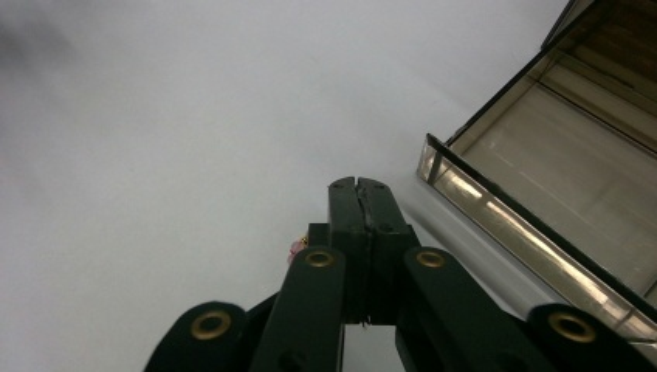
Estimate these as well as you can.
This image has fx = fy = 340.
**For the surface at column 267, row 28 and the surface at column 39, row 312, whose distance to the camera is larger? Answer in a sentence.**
Between the surface at column 267, row 28 and the surface at column 39, row 312, the more distant from the lens is the surface at column 267, row 28.

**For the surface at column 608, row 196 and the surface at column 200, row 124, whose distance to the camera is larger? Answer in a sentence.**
Between the surface at column 608, row 196 and the surface at column 200, row 124, the more distant from the lens is the surface at column 200, row 124.

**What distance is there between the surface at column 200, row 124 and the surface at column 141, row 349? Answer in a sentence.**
Taking depth into account, the surface at column 200, row 124 and the surface at column 141, row 349 are 9.3 centimeters apart.

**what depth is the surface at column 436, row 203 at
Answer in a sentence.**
From the viewpoint of this photo, the surface at column 436, row 203 is 12.7 centimeters away.

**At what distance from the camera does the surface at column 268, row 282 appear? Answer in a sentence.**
In camera coordinates, the surface at column 268, row 282 has a depth of 12.3 centimeters.

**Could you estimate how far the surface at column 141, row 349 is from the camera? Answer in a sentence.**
The range from the camera to the surface at column 141, row 349 is 11.9 centimeters.

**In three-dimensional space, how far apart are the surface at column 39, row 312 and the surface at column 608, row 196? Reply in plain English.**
Straight-line distance, the surface at column 39, row 312 to the surface at column 608, row 196: 21.7 centimeters.

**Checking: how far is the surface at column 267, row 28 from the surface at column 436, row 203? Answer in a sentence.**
The distance of the surface at column 267, row 28 from the surface at column 436, row 203 is about 12.2 centimeters.

